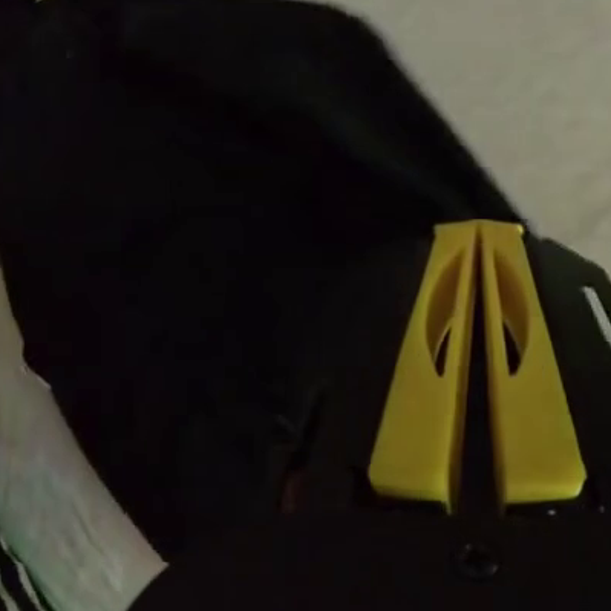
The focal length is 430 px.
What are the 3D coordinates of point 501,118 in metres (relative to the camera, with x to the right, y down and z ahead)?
(0.114, -0.114, 0.224)

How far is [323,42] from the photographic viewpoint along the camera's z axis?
26.4 centimetres

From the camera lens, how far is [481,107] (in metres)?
0.229

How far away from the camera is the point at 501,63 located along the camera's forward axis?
22.4 centimetres

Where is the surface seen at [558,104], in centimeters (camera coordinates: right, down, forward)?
(15.0, -12.4, 21.1)

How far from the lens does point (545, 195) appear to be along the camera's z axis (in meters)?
0.214

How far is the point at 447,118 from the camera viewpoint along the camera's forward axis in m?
0.236

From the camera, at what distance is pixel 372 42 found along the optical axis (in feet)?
0.834

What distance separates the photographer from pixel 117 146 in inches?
12.03

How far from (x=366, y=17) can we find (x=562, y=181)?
180mm

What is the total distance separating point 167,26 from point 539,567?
14.81 inches

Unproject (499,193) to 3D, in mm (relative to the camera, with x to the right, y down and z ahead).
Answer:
(109, -64, 222)

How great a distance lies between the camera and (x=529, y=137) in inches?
8.58

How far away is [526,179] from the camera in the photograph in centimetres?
21.8

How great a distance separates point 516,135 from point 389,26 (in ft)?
0.395
